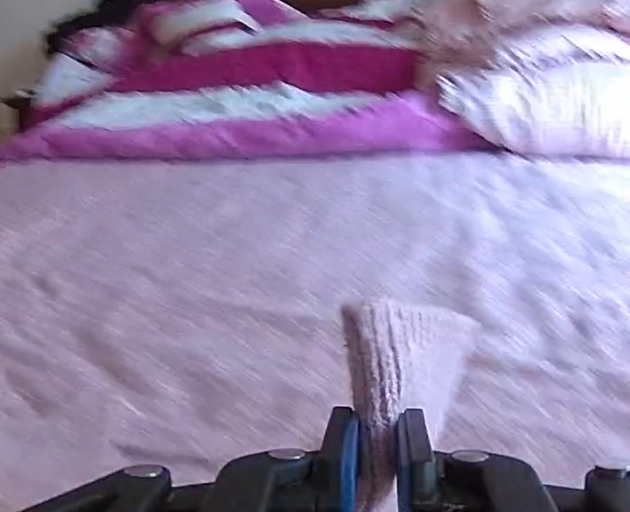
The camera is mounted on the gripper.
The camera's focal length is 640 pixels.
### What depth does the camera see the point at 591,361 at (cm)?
~43.4 cm.

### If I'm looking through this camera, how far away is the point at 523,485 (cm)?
~8.7 cm.

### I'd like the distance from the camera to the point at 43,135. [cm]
~130.4 cm.

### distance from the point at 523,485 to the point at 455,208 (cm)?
~75.4 cm.

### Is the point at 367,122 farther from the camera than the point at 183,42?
No.

